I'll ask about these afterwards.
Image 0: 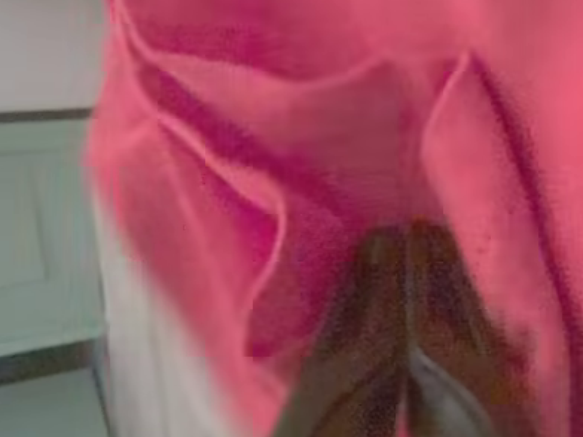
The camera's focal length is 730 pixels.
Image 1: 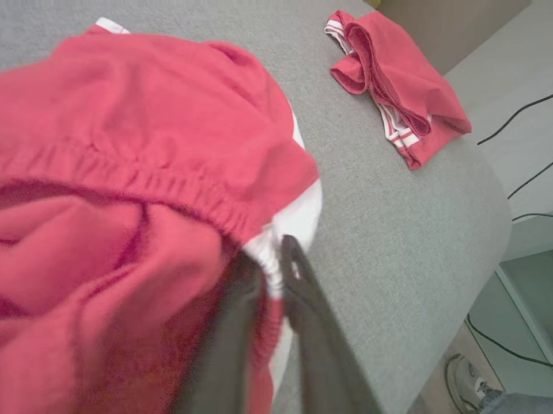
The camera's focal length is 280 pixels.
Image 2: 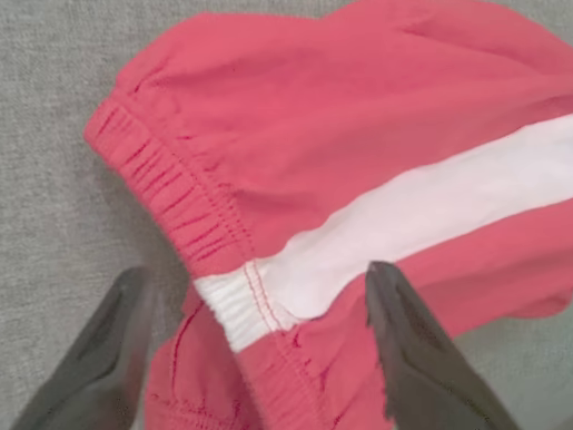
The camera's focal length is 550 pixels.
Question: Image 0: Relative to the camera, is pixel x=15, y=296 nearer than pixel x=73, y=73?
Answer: Nope.

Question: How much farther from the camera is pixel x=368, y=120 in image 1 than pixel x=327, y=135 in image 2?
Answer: 0.15m.

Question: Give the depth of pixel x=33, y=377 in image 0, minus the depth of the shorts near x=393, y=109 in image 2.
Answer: 3.08m.

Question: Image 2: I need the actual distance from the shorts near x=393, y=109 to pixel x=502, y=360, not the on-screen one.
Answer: Around 0.17m.

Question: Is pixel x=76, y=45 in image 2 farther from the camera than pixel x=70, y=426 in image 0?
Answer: Nope.

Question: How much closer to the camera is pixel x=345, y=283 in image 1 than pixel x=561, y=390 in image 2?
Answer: 0.12m.

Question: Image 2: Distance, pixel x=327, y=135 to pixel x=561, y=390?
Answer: Around 0.26m.

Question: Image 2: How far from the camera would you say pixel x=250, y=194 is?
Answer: Around 0.13m.

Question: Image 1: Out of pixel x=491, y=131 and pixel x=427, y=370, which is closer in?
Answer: Pixel x=427, y=370.

